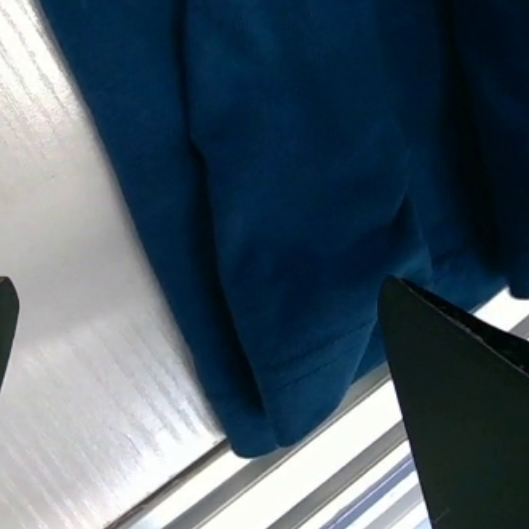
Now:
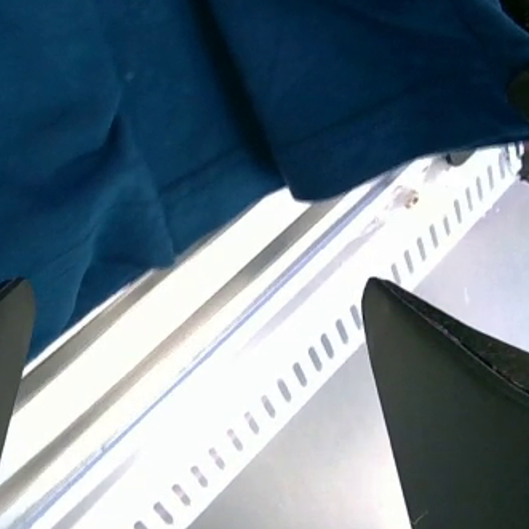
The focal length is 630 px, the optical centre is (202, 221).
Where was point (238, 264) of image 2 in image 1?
hidden
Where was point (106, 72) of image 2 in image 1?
[399, 151]
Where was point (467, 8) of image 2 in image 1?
moved
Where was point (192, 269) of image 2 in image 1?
hidden
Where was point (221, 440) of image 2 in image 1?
out of view
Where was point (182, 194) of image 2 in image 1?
[445, 273]
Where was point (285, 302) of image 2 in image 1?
hidden
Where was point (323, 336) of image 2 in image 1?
out of view
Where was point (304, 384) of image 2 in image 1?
out of view
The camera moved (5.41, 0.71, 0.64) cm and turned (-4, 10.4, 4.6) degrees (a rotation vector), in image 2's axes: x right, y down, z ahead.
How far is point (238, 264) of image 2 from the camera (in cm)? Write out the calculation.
Same point in image 1: hidden, so can't triangulate
Depth ≈ 26.4 cm
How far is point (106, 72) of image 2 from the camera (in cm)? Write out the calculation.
Same point in image 1: (399, 151)
Lens distortion: small
With the camera's turn undone = (399, 151) rotated by (4, -10.4, -4.6) degrees = (273, 99)
Parallax in x = 273 - 106 = 167 px
Pixels from centre = 273 - 202 = 71 px
Depth = (focal length * move right - pixels from centre * move ahead) / parallax = (630 * 5.41 - 71 * 0.64) / 167 = (3408.3 - 45.44) / 167 = 3362.86 / 167 = 20.1 cm
